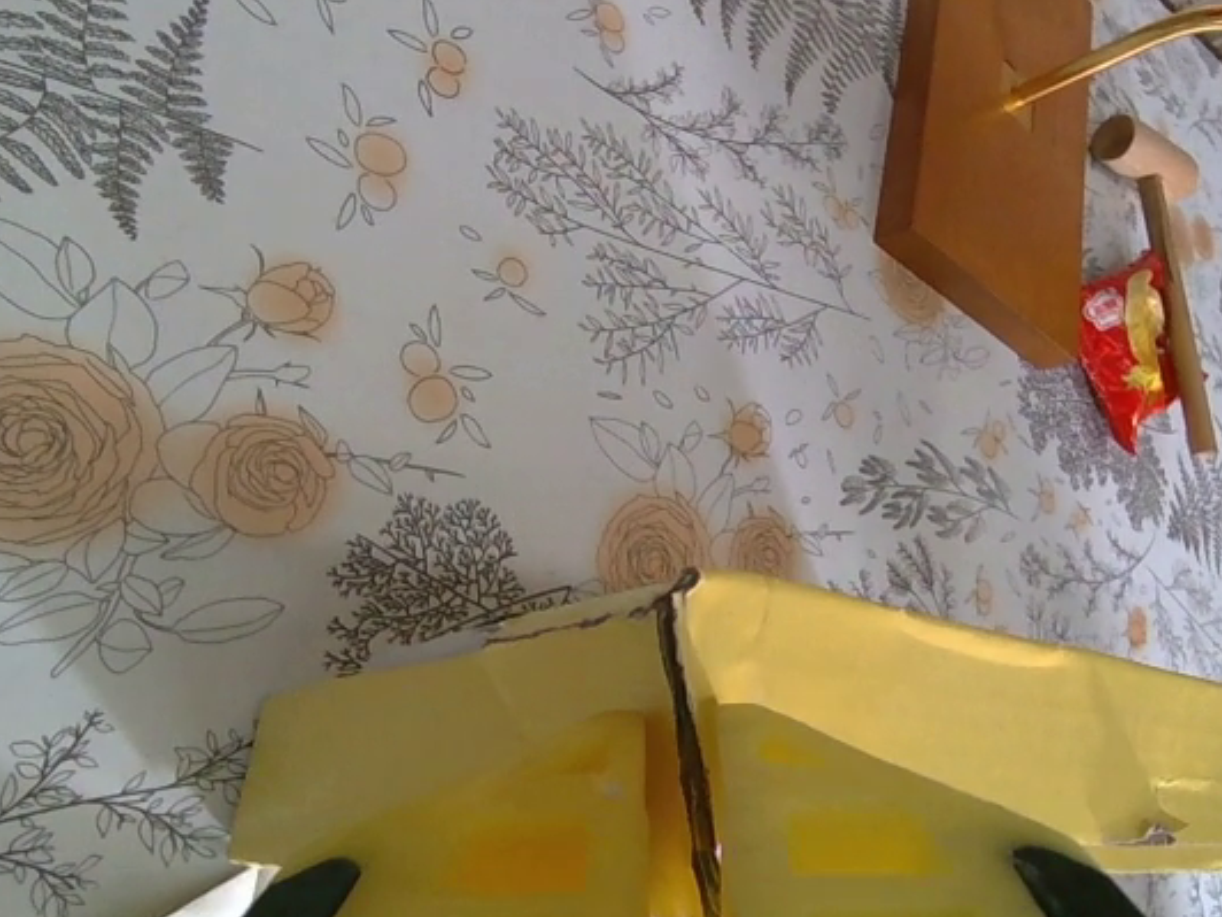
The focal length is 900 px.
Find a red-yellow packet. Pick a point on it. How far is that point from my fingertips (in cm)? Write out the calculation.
Where the fingertips would meet: at (684, 756), depth ≈ 9.4 cm
Red-yellow packet: at (1131, 345), depth ≈ 41.7 cm
Ahead = object depth − fingertip depth = 41.7 − 9.4 = 32.3 cm
Right of the fingertips ≈ 21.6 cm
Down from the fingertips ≈ -7.3 cm
Straight-line distance = √(ahead² + right² + down²) = √(32.3² + 21.6² + (-7.3)²) = 39.5 cm
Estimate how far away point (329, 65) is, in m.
0.214
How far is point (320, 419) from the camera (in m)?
0.200
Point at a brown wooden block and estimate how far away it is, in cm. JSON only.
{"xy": [993, 129], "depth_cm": 37.6}
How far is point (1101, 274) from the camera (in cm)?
46.0
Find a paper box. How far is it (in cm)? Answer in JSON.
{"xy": [1030, 715], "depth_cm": 12.7}
